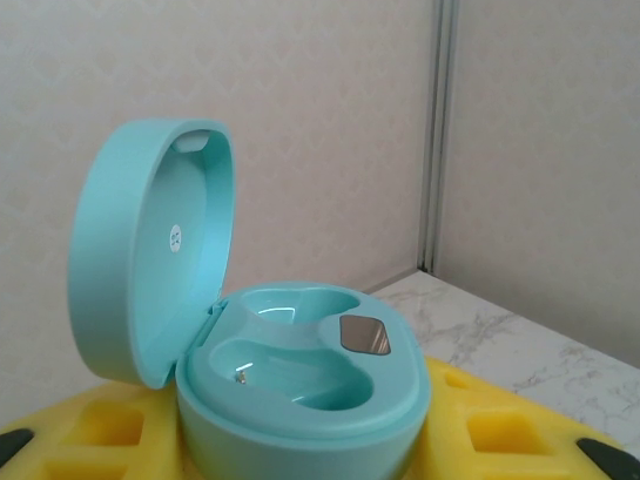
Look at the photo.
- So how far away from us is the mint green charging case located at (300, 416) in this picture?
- 5.8 cm.
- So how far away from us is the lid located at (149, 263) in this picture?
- 7.9 cm.
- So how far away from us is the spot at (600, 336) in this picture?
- 83.1 cm.
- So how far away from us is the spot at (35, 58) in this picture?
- 48.8 cm.
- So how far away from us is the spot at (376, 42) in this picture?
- 79.8 cm.
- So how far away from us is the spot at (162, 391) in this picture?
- 7.0 cm.
